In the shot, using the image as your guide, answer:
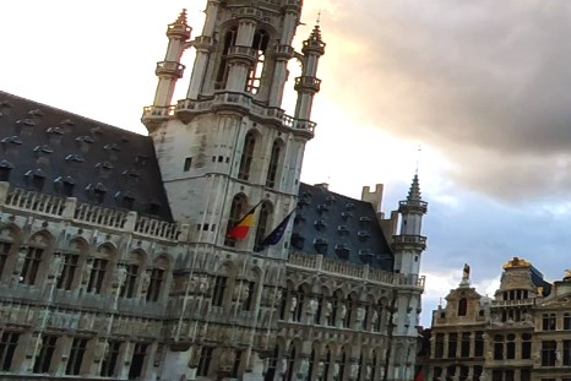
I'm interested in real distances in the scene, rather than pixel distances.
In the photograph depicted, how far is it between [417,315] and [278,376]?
15.7 meters

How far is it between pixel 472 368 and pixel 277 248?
30657 mm

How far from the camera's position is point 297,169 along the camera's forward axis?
193ft

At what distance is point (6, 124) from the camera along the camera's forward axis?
1950 inches

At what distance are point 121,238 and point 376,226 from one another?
3026 cm

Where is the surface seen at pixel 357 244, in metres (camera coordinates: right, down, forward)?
(6.41, 4.71, 68.41)

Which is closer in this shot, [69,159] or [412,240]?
[69,159]

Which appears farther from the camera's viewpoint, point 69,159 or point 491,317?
point 491,317

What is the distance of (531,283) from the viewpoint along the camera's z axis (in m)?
75.2

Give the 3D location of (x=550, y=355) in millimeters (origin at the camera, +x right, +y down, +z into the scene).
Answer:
(24437, 15101, 71172)

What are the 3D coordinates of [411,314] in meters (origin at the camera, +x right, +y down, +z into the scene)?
(10.93, 10.63, 67.11)

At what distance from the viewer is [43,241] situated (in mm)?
46156

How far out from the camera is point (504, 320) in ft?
247

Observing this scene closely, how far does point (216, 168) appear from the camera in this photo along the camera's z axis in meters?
53.6

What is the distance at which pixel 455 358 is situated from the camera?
77.6 m

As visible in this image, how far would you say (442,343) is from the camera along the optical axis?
7933cm

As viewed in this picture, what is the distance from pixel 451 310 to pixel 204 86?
3776 cm

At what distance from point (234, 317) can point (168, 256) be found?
6079 millimetres

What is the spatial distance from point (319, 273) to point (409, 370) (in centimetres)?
1301

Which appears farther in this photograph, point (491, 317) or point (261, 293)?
point (491, 317)

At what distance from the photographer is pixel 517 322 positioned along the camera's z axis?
2926 inches
